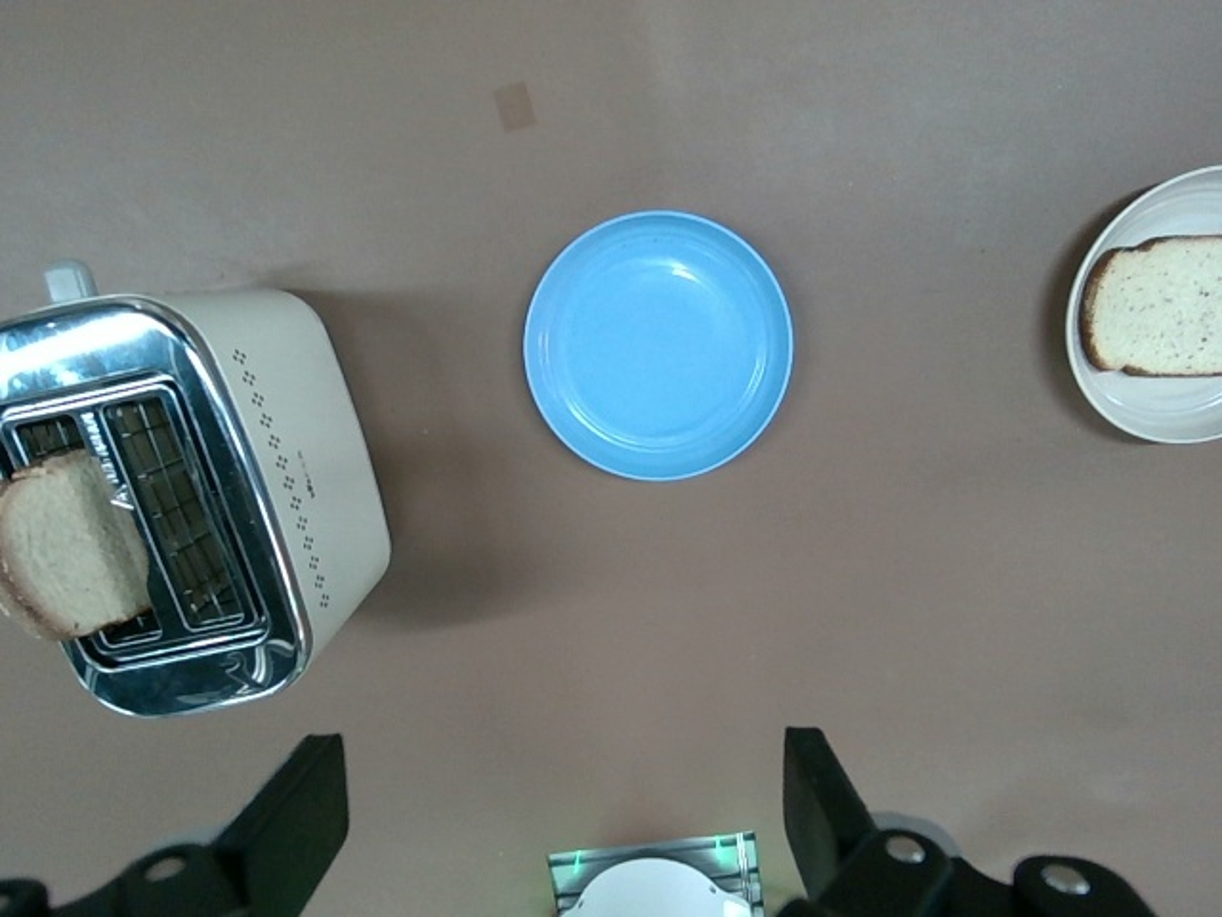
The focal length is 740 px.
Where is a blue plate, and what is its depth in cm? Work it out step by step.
Position in the image: (655, 342)
Edges: (524, 345), (793, 345)
Apparent size = 793 - 524 = 269 px
Physical size ≈ 19.9 cm
Distance = focal length × physical size / apparent size = 740 × 19.9 / 269 = 54.7 cm
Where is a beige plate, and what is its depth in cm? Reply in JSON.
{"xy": [1129, 405], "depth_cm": 56.4}
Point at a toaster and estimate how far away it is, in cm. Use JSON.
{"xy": [306, 459], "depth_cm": 47.4}
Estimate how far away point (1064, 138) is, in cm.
52.5
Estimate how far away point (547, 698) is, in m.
0.649
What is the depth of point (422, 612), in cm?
62.8
